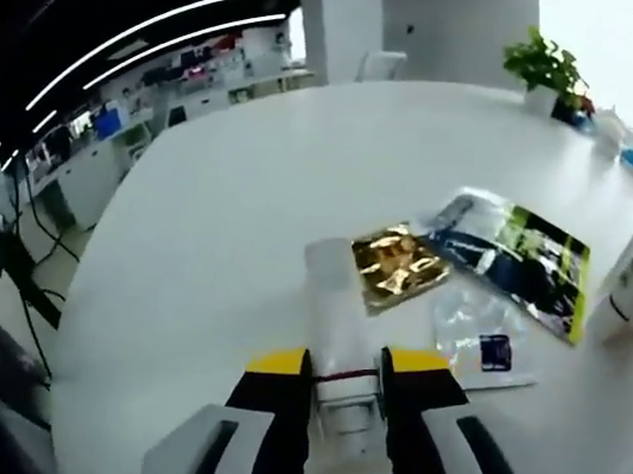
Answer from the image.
Question: The white bench at 207,222 — depth? Measure in m.
Answer: 0.234 m

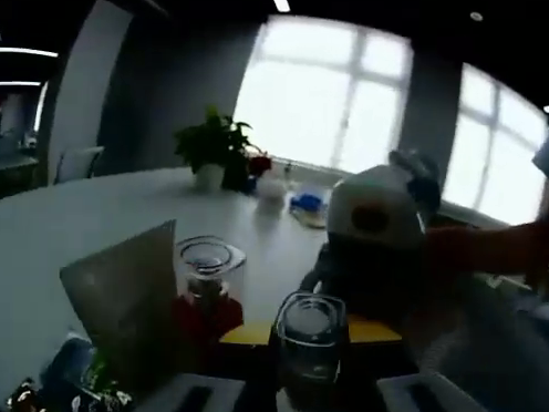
Question: The potted plant at 215,147 — depth? Measure in m.
Answer: 0.961 m

